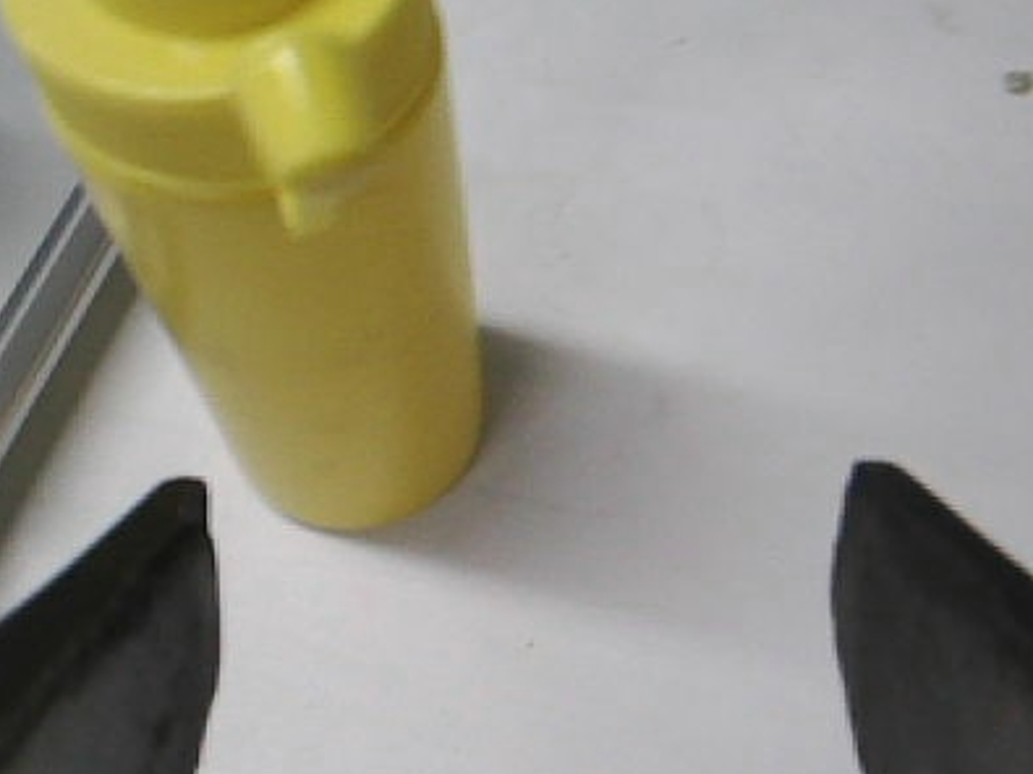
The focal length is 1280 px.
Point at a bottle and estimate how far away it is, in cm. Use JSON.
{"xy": [215, 9], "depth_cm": 16.8}
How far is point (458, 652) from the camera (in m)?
0.286
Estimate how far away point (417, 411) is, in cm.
26.2
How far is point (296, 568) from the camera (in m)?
0.297
